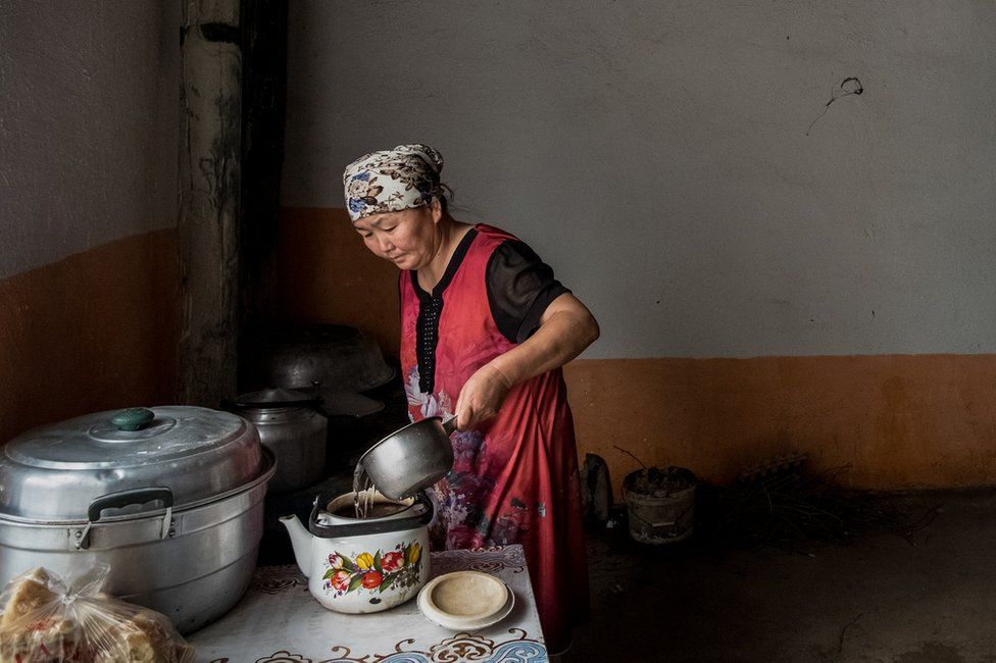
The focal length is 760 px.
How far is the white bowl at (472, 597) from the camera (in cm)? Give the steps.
Edges: (417, 601), (515, 601)
True size ~ 15.0 cm
Apparent size = 515 - 417 = 98 px
Distance = focal length * true size / apparent size = 760 * 15.0 / 98 = 116.3 cm
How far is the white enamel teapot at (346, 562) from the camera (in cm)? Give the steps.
Edges: (279, 519), (433, 519)
True size ~ 23.6 cm
Apparent size = 433 - 279 = 154 px
Distance = focal length * true size / apparent size = 760 * 23.6 / 154 = 116.5 cm
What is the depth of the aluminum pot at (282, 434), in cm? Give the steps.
Edges: (221, 406), (321, 406)
True size ~ 24.1 cm
Apparent size = 321 - 221 = 100 px
Distance = focal length * true size / apparent size = 760 * 24.1 / 100 = 183.2 cm
